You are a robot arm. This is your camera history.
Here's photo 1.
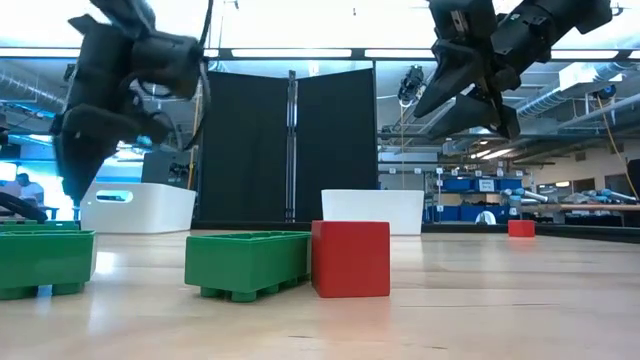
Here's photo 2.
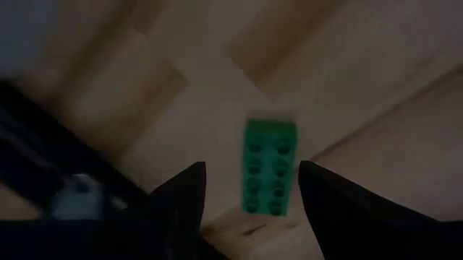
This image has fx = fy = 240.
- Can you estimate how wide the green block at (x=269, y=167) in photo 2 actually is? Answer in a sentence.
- I'd put it at 3.2 cm.
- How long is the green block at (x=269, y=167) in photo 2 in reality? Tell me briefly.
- About 6.6 cm, I think.
